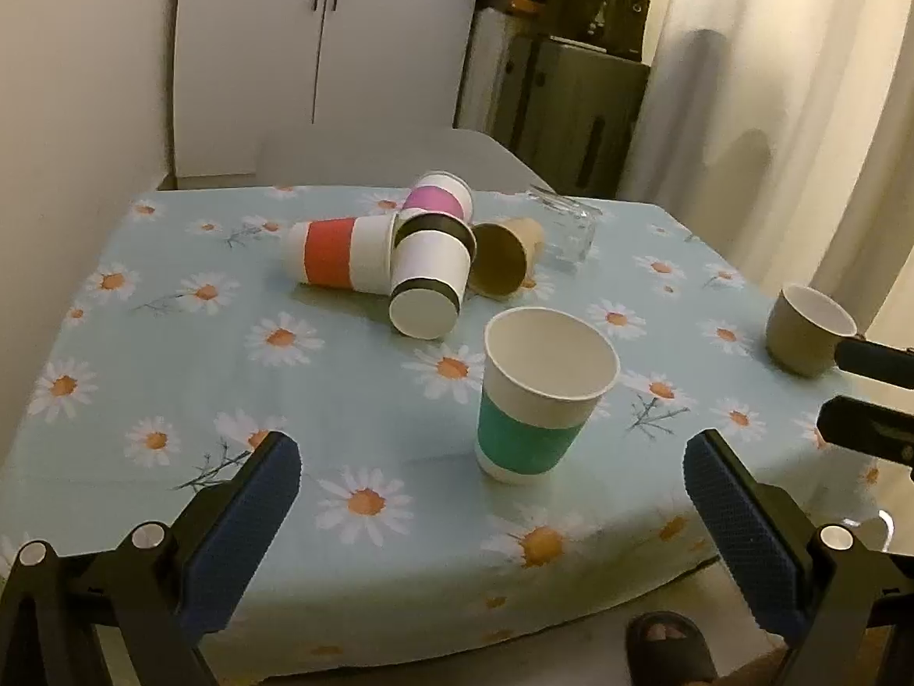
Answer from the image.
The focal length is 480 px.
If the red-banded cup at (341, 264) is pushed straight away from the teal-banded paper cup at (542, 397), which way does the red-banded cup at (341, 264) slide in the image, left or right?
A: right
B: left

B

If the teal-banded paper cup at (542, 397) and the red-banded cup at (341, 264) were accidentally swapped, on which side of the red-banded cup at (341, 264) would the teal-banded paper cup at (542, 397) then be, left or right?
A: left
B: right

A

